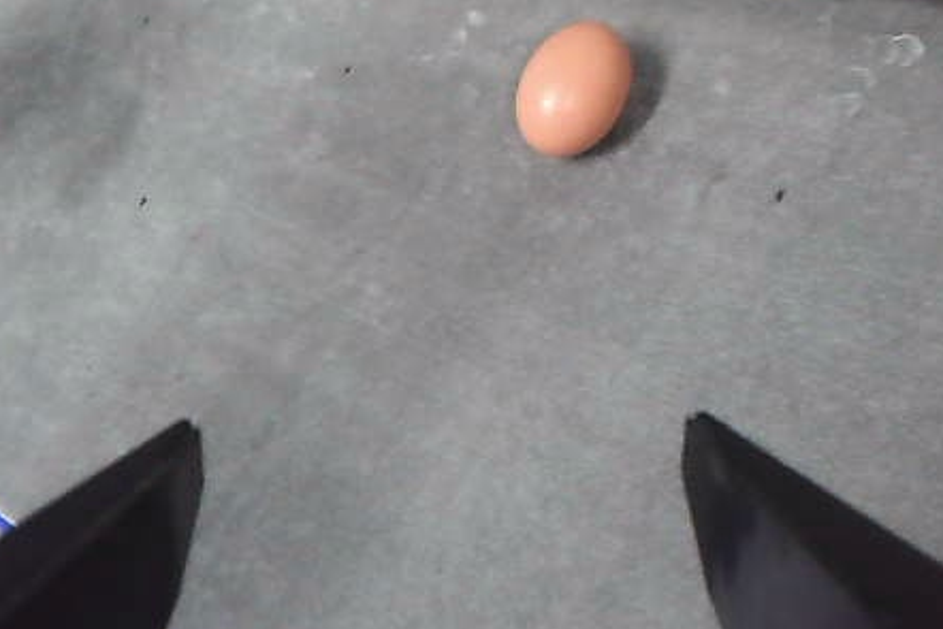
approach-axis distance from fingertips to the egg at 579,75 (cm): 26.4
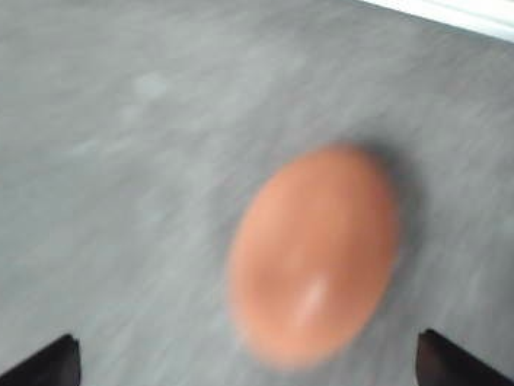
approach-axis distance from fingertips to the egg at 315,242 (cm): 4.3
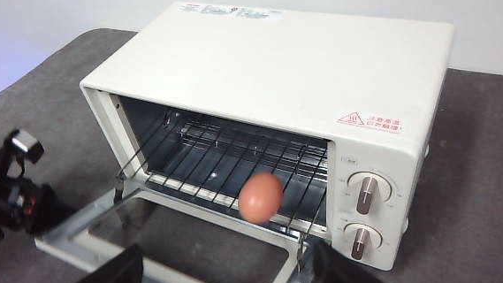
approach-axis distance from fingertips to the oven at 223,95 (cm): 28.4
